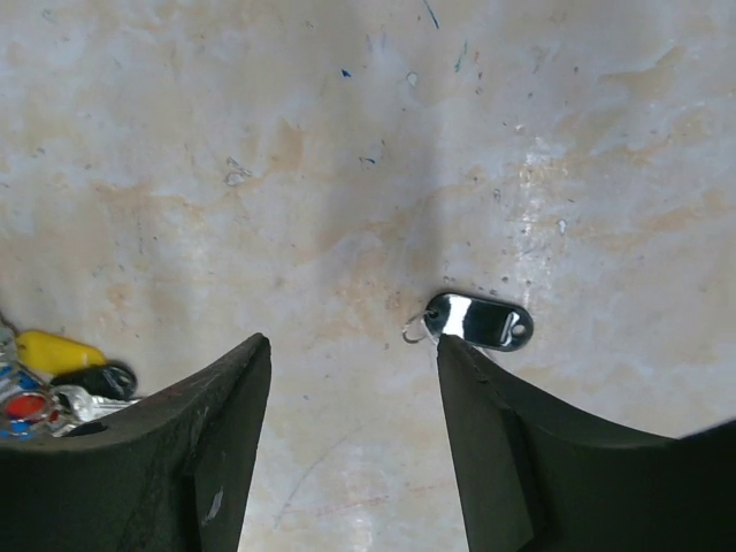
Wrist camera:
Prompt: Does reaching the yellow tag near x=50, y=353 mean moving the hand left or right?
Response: left

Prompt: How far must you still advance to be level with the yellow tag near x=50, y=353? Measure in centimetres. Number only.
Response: 3.9

